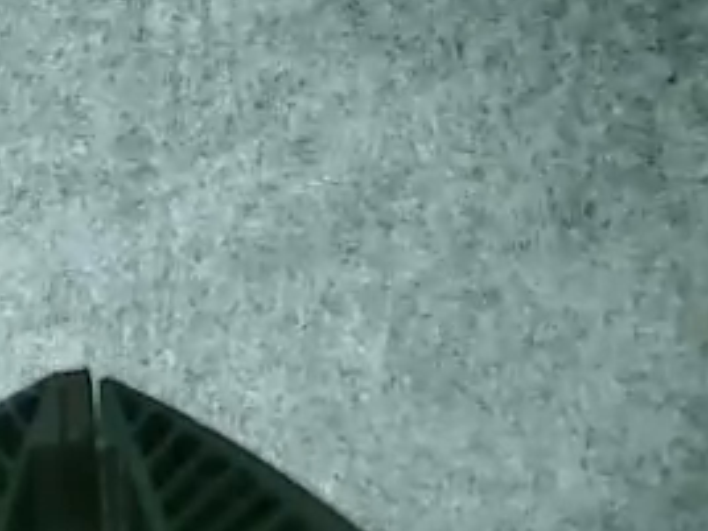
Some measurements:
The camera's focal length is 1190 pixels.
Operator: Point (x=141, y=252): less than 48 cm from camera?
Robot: Yep.
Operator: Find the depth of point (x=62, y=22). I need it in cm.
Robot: About 22.5 cm.
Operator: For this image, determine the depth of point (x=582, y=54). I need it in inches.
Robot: About 9.2 in.
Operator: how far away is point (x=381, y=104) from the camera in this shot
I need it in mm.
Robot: About 233 mm.
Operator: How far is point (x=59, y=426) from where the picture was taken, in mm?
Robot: About 120 mm.
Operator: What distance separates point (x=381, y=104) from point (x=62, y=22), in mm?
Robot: About 64 mm.
